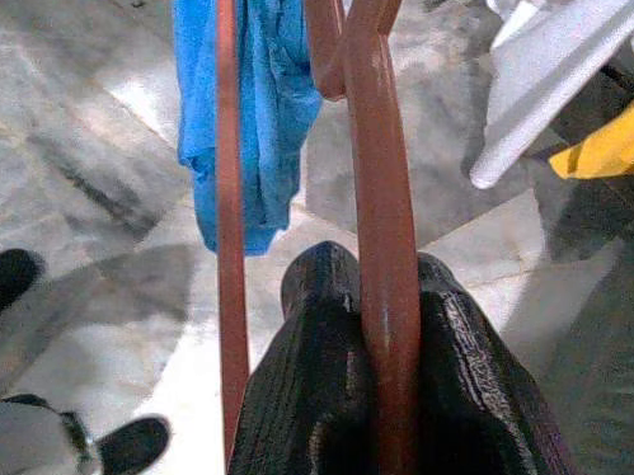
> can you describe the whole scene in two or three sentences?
two dark gripper fingers come up from the bottom, around a reddish-brown bar, with a thinner bar of the same colour to the left. a blue cloth hangs behind the bars, and there are white and yellow items on the right. the background is a pale, marbled tiled surface, with some blurry dark and white shapes at the lower left.
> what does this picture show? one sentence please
a dark gripper is around a reddish-brown plastic bar, with a bright blue cloth and a pale tiled surface behind it.
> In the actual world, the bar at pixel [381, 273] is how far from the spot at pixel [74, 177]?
89.1cm.
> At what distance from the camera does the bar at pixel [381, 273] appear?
6.7cm.
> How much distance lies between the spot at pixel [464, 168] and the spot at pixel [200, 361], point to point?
60.6cm.
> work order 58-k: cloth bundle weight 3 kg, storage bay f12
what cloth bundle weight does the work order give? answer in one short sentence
the cloth bundle weight is 3 kg.
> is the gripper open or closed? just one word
closed
